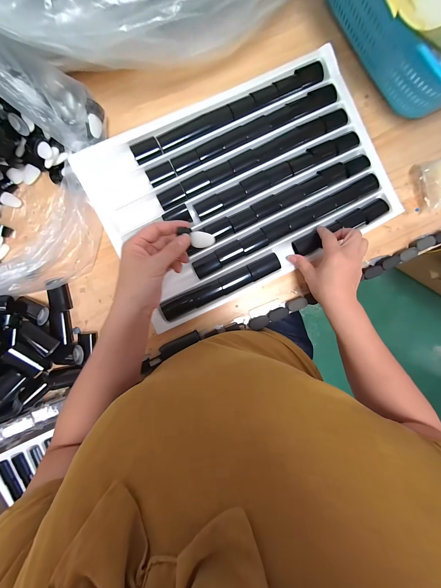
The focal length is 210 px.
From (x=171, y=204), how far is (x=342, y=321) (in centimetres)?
34.2

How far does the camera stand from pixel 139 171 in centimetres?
37.4

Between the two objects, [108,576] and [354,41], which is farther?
[354,41]

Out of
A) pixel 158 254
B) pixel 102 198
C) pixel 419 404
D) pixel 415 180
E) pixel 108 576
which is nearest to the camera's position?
pixel 108 576

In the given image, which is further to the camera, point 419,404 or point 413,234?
point 413,234

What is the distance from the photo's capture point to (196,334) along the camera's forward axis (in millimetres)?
382

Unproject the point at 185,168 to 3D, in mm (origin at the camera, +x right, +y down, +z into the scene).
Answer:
(-62, -222, 381)

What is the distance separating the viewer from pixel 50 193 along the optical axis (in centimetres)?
38.3

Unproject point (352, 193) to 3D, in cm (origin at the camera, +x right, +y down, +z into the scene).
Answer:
(24.4, -18.6, 39.8)

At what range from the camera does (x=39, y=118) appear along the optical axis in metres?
0.296

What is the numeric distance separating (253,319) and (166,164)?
1.044 ft

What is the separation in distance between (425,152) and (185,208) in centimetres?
49.0

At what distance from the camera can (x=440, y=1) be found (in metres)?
0.347

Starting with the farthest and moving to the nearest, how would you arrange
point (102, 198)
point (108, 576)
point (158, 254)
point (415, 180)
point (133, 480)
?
1. point (415, 180)
2. point (102, 198)
3. point (158, 254)
4. point (133, 480)
5. point (108, 576)

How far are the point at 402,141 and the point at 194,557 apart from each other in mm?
652

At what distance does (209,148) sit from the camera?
1.250 ft

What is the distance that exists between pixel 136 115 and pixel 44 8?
0.527ft

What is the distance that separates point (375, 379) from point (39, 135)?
62.3 centimetres

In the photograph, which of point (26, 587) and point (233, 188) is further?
point (233, 188)

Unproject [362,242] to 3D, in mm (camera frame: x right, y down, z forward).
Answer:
(228, -82, 345)

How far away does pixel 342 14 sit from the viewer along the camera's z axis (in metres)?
0.383

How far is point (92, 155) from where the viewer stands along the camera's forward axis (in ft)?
1.185

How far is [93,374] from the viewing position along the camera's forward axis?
272 mm
